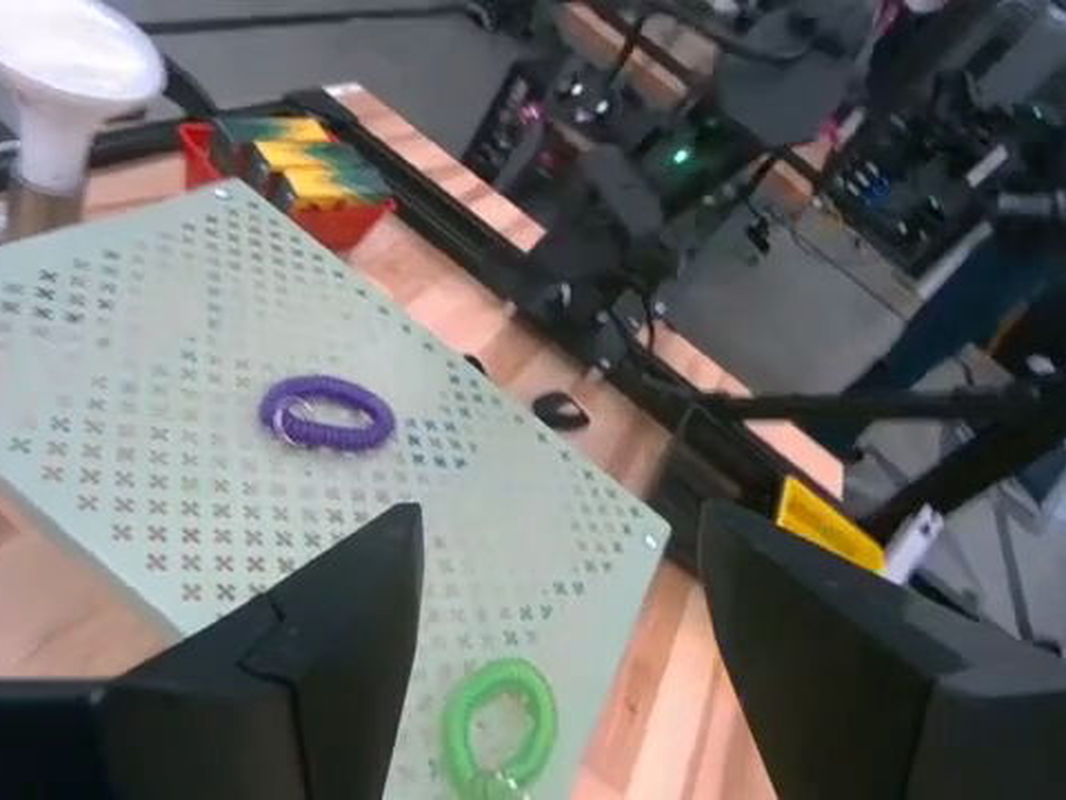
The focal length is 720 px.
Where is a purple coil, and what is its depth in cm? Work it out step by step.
Location: (300, 432)
Edges: (261, 405), (394, 420)
Apparent size = sqrt((394 - 261)**2 + (420 - 405)**2) = 134 px
Real size ~ 6.0 cm
Depth = focal length * real size / apparent size = 720 * 6.0 / 134 = 32.2 cm
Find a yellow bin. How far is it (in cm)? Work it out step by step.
Location: (807, 514)
Edges: (781, 499), (880, 548)
Apparent size = sqrt((880 - 781)**2 + (548 - 499)**2) = 110 px
Real size ~ 10.0 cm
Depth = focal length * real size / apparent size = 720 * 10.0 / 110 = 65.5 cm
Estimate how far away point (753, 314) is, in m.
3.25
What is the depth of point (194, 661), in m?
0.06
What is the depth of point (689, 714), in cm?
49.9
